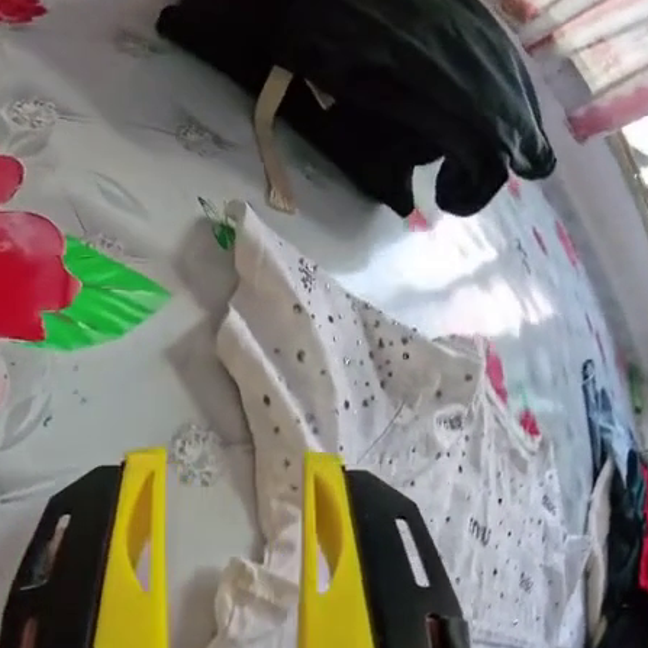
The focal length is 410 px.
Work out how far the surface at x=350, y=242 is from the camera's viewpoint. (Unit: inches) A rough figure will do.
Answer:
about 20 in
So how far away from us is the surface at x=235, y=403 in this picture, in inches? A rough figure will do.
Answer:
about 12 in
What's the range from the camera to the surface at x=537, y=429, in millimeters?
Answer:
about 789 mm
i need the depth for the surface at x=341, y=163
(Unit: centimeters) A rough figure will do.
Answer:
about 56 cm
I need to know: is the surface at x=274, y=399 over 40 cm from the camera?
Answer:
no
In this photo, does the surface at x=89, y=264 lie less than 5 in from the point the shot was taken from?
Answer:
no
